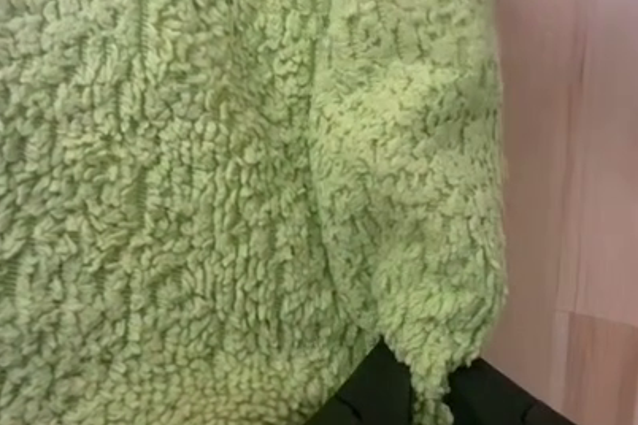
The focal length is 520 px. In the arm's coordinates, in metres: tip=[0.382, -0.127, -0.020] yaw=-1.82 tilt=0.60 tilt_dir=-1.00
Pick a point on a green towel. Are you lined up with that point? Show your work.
Green towel: at (427, 395)
Going straight down, the gripper lands at: (427, 360)
Gap right in the picture ~ -0.013 m
Gap up in the picture ~ -0.003 m
Picture right, in the arm's axes = (cos(yaw), sin(yaw)) = (cos(-1.82), sin(-1.82)) = (-0.247, -0.969)
Picture up, in the arm's axes = (-sin(yaw), cos(yaw)) = (0.969, -0.247)
Move = gap right * picture right + gap up * picture up = -0.013 * (-0.247, -0.969) + (-0.003) * (0.969, -0.247) = (0.000, 0.013) m
Goal = tip + move = (0.382, -0.127) + (0.000, 0.013) = (0.382, -0.114) m
Distance to move = sqrt(0.000**2 + 0.013**2) = 0.013 m
Lined up (within 0.02 m)? 0.013 < 0.02, so yes
